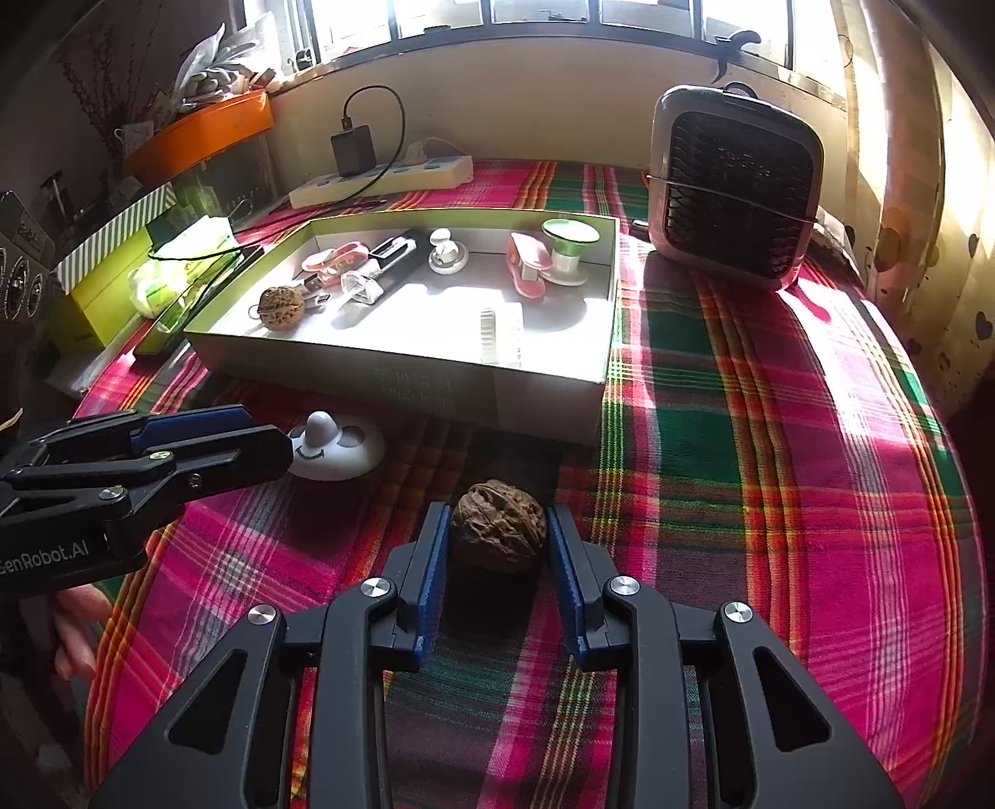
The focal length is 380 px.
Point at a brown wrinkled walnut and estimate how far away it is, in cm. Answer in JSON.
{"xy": [499, 521], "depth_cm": 10.5}
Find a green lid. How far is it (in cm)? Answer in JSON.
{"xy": [568, 234], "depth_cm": 19.3}
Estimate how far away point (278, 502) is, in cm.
14.1
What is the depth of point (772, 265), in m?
0.187
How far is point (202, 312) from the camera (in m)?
0.185
